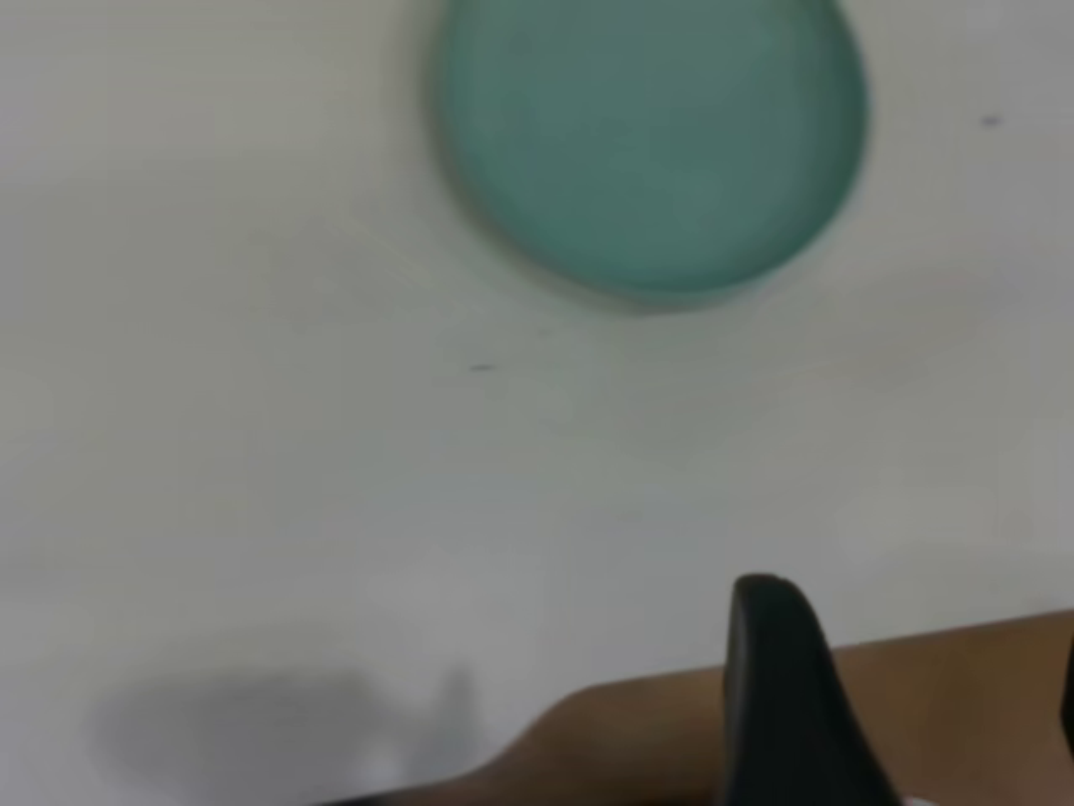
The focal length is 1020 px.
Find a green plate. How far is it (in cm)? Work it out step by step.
Pixel: (653, 145)
Endpoints: (440, 152), (863, 152)
Size in pixels = 863 − 440 = 423 px
Physical size ≈ 19.7 cm
Depth = focal length × physical size / size in pixels = 1020 × 19.7 / 423 = 47.5 cm
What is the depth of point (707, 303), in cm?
45.5
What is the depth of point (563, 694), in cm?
40.3
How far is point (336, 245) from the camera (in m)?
0.425
